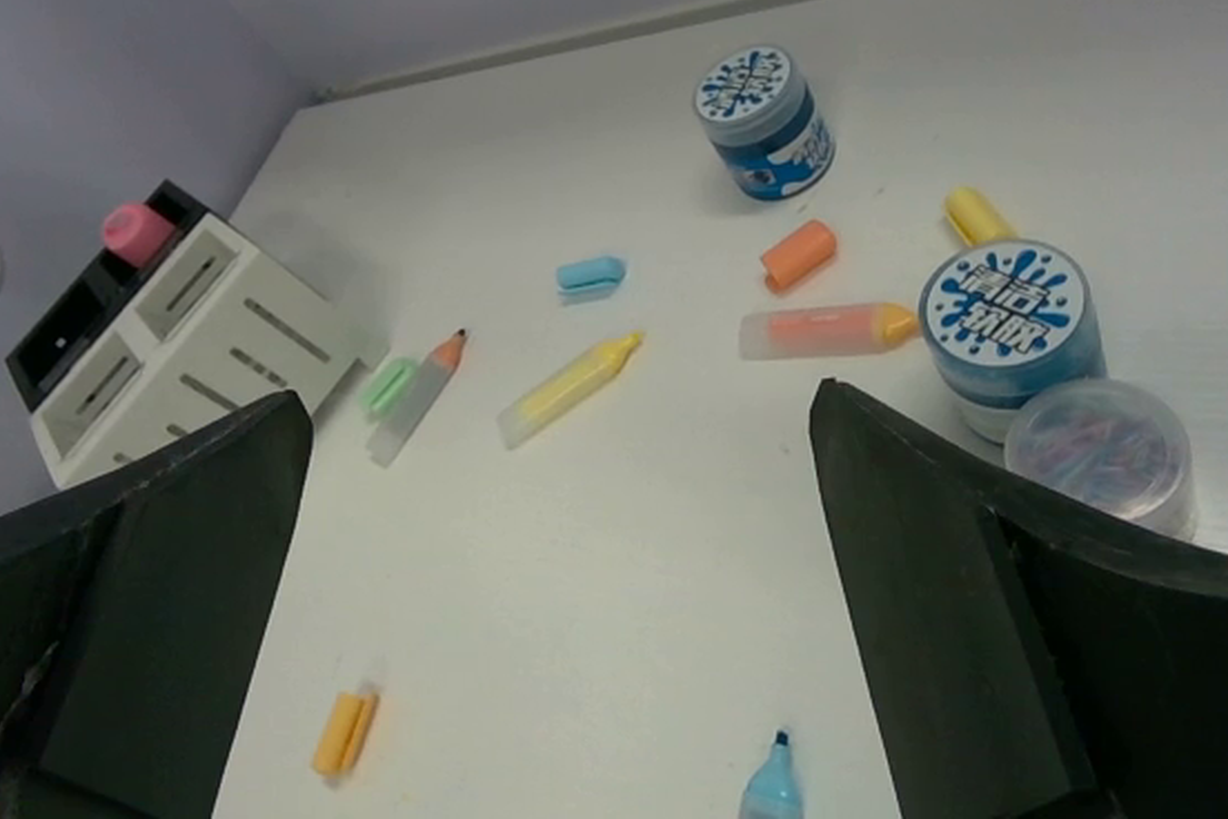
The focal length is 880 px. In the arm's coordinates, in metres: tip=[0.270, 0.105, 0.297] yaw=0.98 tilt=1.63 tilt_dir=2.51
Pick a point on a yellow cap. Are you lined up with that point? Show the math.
Yellow cap: at (977, 223)
Where the gripper would land if lowered vertically: (950, 790)
Error right in the image ≈ 0.088 m
Error up in the image ≈ 0.232 m
Image right, in the arm's axes = (cos(yaw), sin(yaw)) = (cos(0.98), sin(0.98)) = (0.557, 0.830)
Image up, in the arm's axes = (-sin(yaw), cos(yaw)) = (-0.830, 0.557)
Move = error right × image right + error up × image up = 0.088 × (0.557, 0.830) + 0.232 × (-0.830, 0.557) = (-0.144, 0.202) m
New position = tip + move = (0.270, 0.105) + (-0.144, 0.202) = (0.126, 0.307) m
Length of the move = √((-0.144)² + 0.202²) = 0.248 m
Lined up (within 0.02 m)? 0.248 ≥ 0.02, so no
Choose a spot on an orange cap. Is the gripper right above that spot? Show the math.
Orange cap: at (810, 245)
Where the gripper would land if lowered vertically: (950, 790)
Error right in the image ≈ 0.007 m, ignoring height (the point only appears left of the landing spot because of the viewpoint)
Error up in the image ≈ 0.261 m
Image right, in the arm's axes = (cos(yaw), sin(yaw)) = (cos(0.98), sin(0.98)) = (0.557, 0.830)
Image up, in the arm's axes = (-sin(yaw), cos(yaw)) = (-0.830, 0.557)
Move = error right × image right + error up × image up = 0.007 × (0.557, 0.830) + 0.261 × (-0.830, 0.557) = (-0.213, 0.151) m
New position = tip + move = (0.270, 0.105) + (-0.213, 0.151) = (0.057, 0.256) m
Length of the move = √((-0.213)² + 0.151²) = 0.261 m
Lined up (within 0.02 m)? 0.261 ≥ 0.02, so no
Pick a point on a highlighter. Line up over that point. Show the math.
Highlighter: at (588, 372)
Where the gripper would land if lowered vertically: (950, 790)
Error right in the image ≈ -0.139 m
Error up in the image ≈ 0.238 m
Image right, in the arm's axes = (cos(yaw), sin(yaw)) = (cos(0.98), sin(0.98)) = (0.557, 0.830)
Image up, in the arm's axes = (-sin(yaw), cos(yaw)) = (-0.830, 0.557)
Move = error right × image right + error up × image up = -0.139 × (0.557, 0.830) + 0.238 × (-0.830, 0.557) = (-0.275, 0.017) m
New position = tip + move = (0.270, 0.105) + (-0.275, 0.017) = (-0.005, 0.122) m
Length of the move = √((-0.275)² + 0.017²) = 0.276 m
Lined up before moving (within 0.02 m)? 0.276 ≥ 0.02, so no
